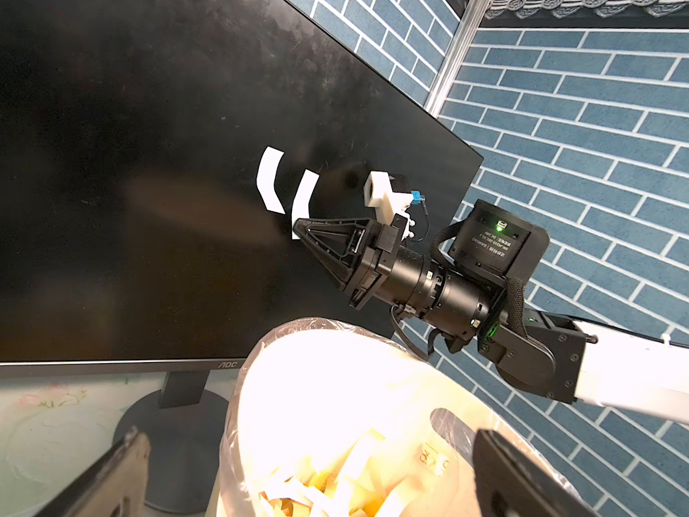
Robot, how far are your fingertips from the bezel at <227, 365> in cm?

35.1

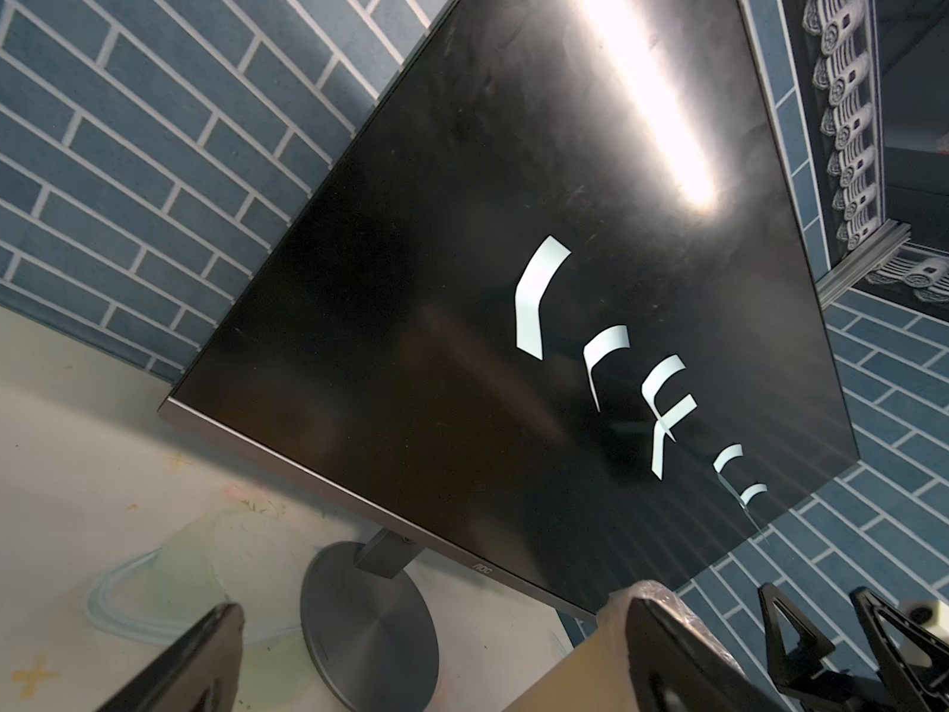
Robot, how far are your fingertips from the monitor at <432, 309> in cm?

17.4

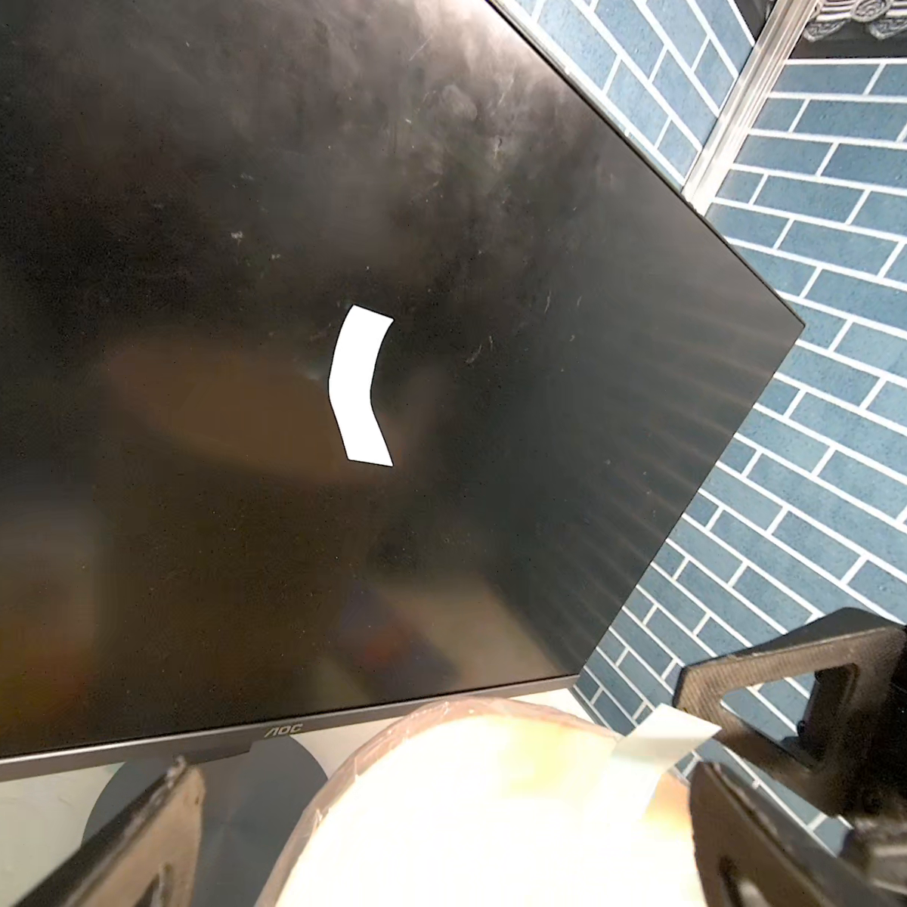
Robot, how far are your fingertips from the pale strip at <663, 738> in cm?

8.3

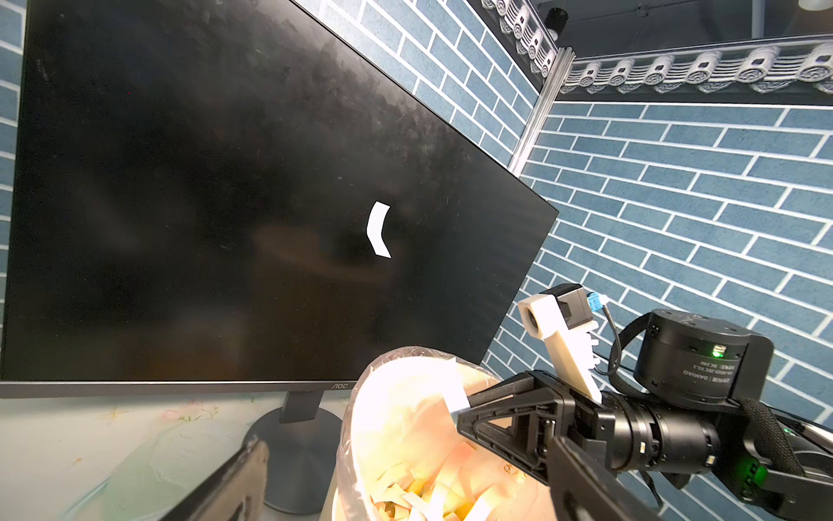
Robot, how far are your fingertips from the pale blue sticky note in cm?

27.7

